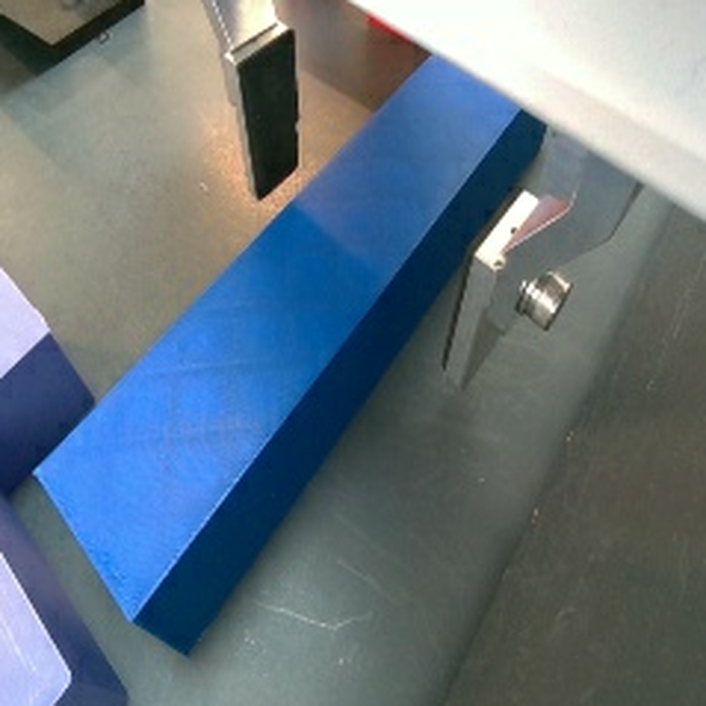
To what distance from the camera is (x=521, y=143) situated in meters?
0.18

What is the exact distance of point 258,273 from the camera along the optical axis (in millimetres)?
133

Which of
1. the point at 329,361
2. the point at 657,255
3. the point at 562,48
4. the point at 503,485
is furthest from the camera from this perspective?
the point at 657,255

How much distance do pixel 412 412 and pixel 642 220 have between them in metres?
0.12

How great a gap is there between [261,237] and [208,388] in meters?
0.04

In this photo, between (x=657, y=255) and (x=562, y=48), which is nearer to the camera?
(x=562, y=48)

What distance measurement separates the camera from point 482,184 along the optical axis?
0.15 metres

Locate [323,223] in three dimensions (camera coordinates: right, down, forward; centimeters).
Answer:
(-0.9, -2.9, 13.5)

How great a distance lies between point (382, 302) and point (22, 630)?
9.9cm

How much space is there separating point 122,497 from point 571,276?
0.16 metres

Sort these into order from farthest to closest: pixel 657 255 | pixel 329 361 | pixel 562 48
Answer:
pixel 657 255, pixel 329 361, pixel 562 48

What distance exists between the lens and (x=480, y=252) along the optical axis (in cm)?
10.6

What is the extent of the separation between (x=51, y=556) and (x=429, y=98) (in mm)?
163

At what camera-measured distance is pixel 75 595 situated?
0.12 meters

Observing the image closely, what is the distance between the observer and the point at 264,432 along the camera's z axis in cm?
10.8

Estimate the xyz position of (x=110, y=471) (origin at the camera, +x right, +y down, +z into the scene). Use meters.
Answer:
(-0.057, 0.021, 0.106)

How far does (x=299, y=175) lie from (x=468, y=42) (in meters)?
0.13

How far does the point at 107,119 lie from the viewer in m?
0.21

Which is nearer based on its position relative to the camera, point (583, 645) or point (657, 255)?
point (583, 645)

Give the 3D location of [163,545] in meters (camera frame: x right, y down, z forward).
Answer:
(-0.040, 0.031, 0.096)

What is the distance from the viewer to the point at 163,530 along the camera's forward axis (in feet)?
0.32

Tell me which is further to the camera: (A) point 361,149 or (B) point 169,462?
(A) point 361,149

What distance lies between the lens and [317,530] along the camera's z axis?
13.3 centimetres
